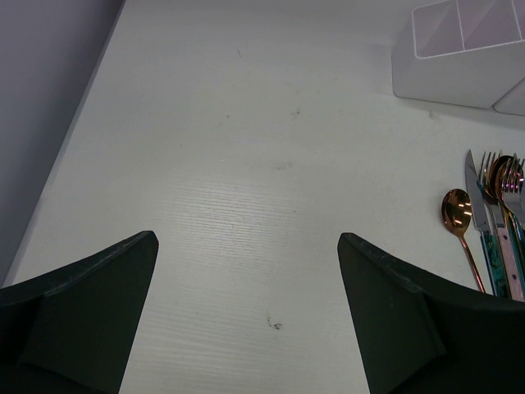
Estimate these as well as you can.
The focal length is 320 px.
Q: Which is farther from the tips of the gripper's fingers, the white organiser box near (458, 53) or the gold spoon near (456, 209)?
A: the white organiser box
Q: Considering only the vertical axis of the image, is the white organiser box near (458, 53) down or up from the knife near (489, 242)?
A: up
Q: Is the knife near (489, 242) farther right than the robot hand? Return a boolean.
A: true
